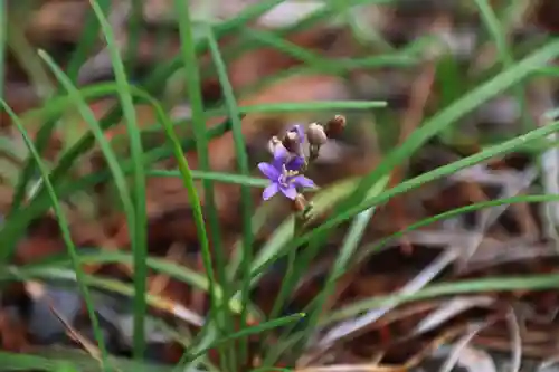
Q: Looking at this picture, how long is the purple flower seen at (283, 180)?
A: 1.4 cm
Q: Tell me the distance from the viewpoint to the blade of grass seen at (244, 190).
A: 32.0 cm
